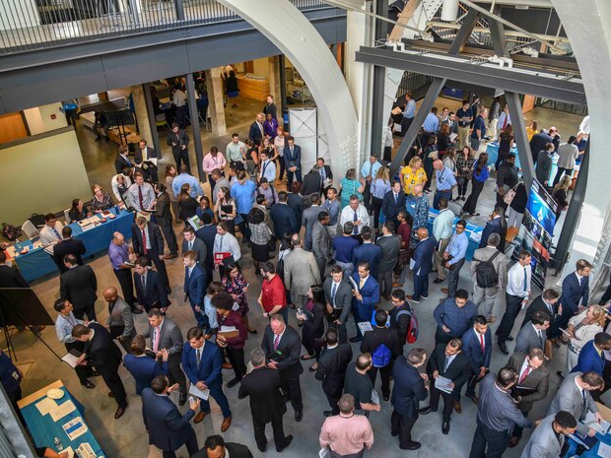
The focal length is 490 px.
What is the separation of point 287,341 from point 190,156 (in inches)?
377

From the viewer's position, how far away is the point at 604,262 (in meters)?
8.03

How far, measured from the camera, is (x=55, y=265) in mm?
9019

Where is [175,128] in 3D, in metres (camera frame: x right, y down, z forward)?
(-3.08, -2.39, 11.68)

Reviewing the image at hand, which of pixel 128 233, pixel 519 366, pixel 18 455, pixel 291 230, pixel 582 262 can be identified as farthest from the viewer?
pixel 128 233

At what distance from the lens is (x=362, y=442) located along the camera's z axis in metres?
4.72

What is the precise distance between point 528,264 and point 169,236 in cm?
610

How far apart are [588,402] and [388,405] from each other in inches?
91.1

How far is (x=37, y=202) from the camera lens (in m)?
10.9

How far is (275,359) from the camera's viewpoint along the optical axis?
5.58 m

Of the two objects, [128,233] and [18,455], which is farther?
[128,233]

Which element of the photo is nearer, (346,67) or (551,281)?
(551,281)

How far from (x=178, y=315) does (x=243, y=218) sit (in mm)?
2117

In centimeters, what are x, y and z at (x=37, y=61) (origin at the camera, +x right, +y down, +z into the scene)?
(-459, -288, 844)

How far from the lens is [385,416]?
20.1 feet

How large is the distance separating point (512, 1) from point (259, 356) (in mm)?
6606

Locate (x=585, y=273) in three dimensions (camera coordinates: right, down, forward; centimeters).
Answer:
(360, 57, 625)

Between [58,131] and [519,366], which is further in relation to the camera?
[58,131]

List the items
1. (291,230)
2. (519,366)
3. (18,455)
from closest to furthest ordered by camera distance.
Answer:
(18,455)
(519,366)
(291,230)

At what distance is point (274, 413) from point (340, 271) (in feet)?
6.19

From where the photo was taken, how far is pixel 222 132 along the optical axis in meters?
15.5

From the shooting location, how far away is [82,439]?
16.9 ft

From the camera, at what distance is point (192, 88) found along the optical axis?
11.2 metres
